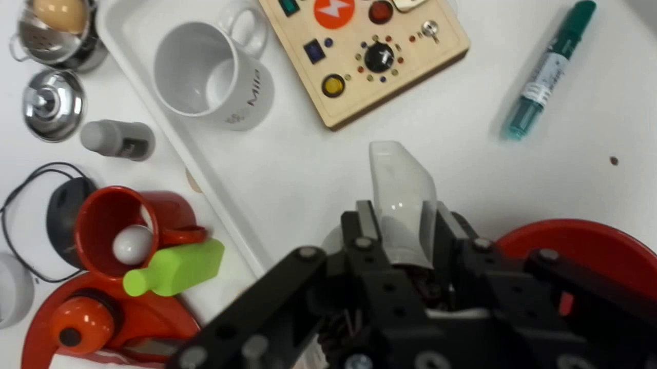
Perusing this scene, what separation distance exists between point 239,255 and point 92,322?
0.167 metres

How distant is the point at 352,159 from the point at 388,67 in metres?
0.096

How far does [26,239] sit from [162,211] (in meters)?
0.217

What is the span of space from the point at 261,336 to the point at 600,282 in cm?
9.5

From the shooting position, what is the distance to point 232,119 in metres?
0.355

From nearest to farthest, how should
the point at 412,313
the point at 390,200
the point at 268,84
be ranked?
the point at 412,313, the point at 390,200, the point at 268,84

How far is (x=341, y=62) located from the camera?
1.189 feet

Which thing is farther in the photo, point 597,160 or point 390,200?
point 597,160

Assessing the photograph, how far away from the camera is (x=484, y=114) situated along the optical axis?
0.365 metres

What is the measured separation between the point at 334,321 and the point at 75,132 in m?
0.459

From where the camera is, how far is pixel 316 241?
0.394 metres

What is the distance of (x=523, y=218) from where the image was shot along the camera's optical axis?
35.4 centimetres

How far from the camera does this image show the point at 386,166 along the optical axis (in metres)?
0.178

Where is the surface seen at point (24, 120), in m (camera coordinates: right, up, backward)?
(-0.364, 0.078, -0.453)

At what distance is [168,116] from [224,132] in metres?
0.063

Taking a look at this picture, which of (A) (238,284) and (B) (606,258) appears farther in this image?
(A) (238,284)

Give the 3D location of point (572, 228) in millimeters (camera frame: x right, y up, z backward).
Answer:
(193, -34, -298)

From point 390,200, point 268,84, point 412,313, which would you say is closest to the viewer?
point 412,313

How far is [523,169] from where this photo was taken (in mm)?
356

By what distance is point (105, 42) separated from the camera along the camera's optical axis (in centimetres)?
42.3

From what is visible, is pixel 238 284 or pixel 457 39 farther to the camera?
pixel 238 284

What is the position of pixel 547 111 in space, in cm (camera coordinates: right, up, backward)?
(20.6, 6.9, -35.5)

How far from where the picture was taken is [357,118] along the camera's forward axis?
381mm
